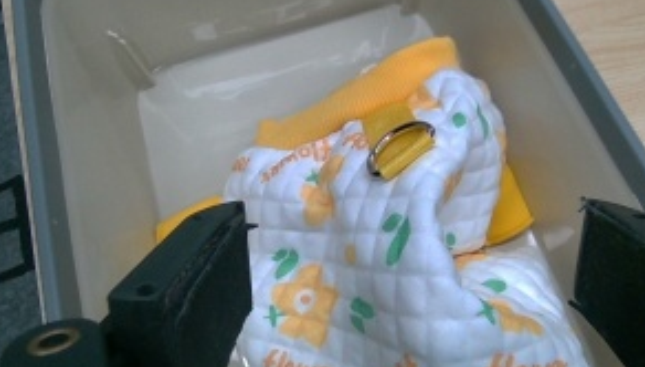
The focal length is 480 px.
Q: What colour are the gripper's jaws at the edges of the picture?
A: The gripper's jaws are black.
Q: Checking: how far is the point at x=597, y=82 from my camera right now? Reply in plain English.
A: Maybe 16.4 cm.
Q: Quick one: depth of the point at x=217, y=14? Reply in plain English.
A: It's 26.4 cm away.
Q: Not the pixel distance, the real one: how far is the cloth at x=409, y=315 from the point at x=597, y=82? Reply in plain English.
A: Approximately 10.9 cm.
Q: I'm trying to tell which is farther from the camera, the cloth at x=409, y=315 or the point at x=166, y=142. Reply in plain English.
A: The point at x=166, y=142 is farther.
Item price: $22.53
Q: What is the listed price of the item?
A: The item's listed price is $22.53.
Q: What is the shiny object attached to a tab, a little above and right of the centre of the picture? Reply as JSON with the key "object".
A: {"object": "metal D-ring"}
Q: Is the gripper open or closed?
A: It is open.
